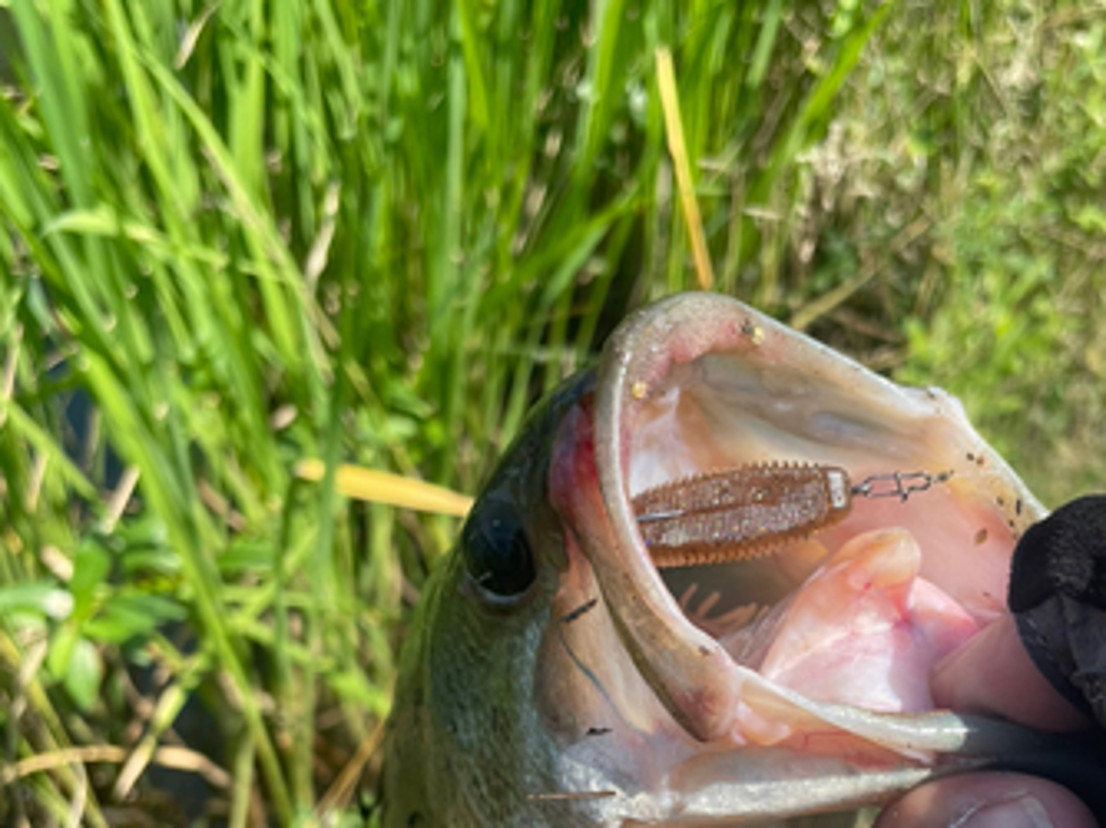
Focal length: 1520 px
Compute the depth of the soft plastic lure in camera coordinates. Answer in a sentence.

From the lens, the soft plastic lure is about 186 millimetres away.

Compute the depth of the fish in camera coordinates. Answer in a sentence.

From the lens, the fish is about 197 millimetres away.

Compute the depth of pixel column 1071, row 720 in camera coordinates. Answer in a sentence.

From the lens, pixel column 1071, row 720 is about 195 millimetres away.

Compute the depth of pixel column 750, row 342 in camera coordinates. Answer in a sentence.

From the lens, pixel column 750, row 342 is about 190 millimetres away.

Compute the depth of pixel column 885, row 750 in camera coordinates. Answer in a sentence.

From the lens, pixel column 885, row 750 is about 186 millimetres away.

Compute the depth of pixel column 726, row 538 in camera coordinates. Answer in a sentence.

From the lens, pixel column 726, row 538 is about 187 millimetres away.

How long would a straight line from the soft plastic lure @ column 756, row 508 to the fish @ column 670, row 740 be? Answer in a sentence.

The distance from the soft plastic lure @ column 756, row 508 to the fish @ column 670, row 740 is 33 millimetres.

